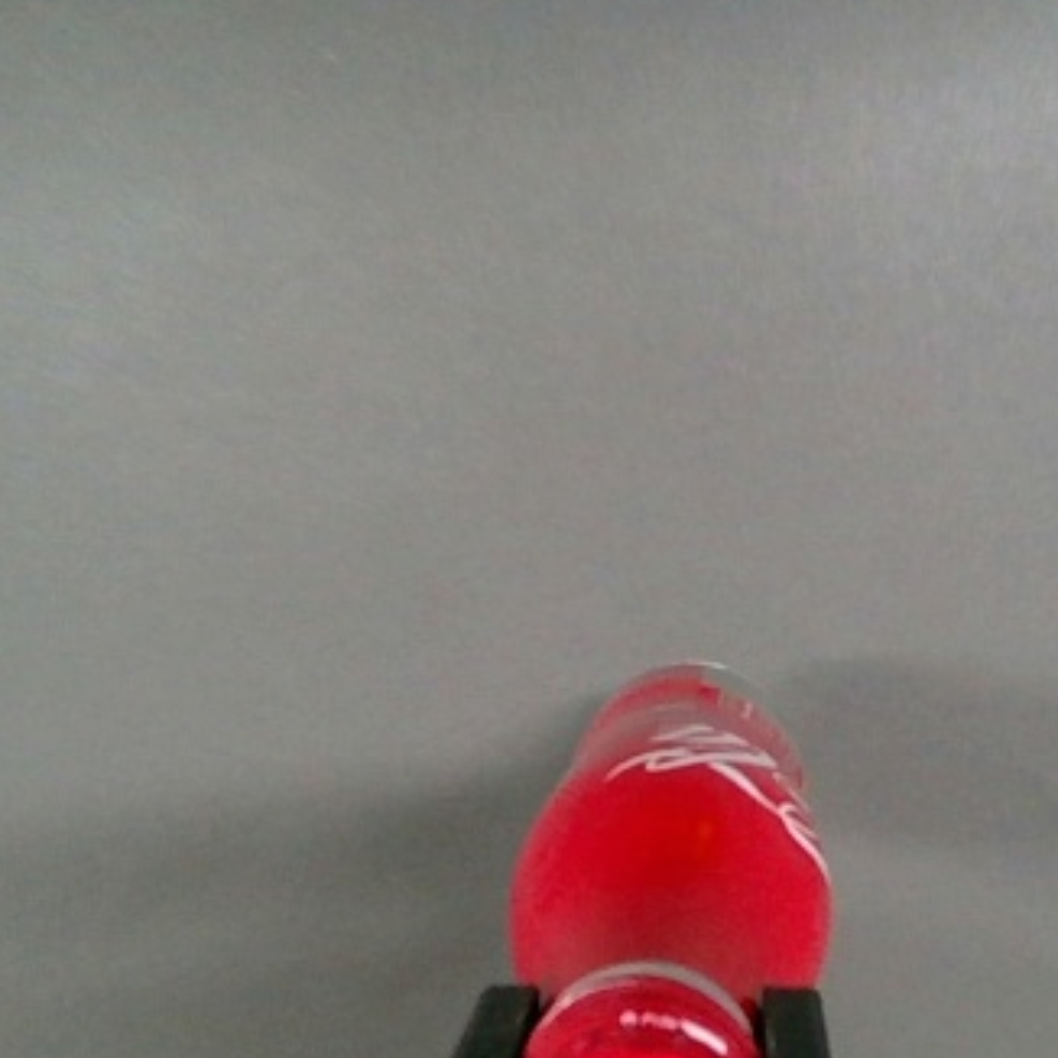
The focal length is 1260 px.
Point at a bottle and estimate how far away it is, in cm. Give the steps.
Location: (673, 871)
Edge pixels: (520, 976), (812, 980)
Size in pixels = sqrt((812 - 520)^2 + (980 - 976)^2) = 292 px
Real size ≈ 4.0 cm
Depth = focal length * real size / size in pixels = 1260 * 4.0 / 292 = 17.3 cm
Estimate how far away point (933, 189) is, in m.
0.341
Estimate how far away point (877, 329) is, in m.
0.347
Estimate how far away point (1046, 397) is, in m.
0.349
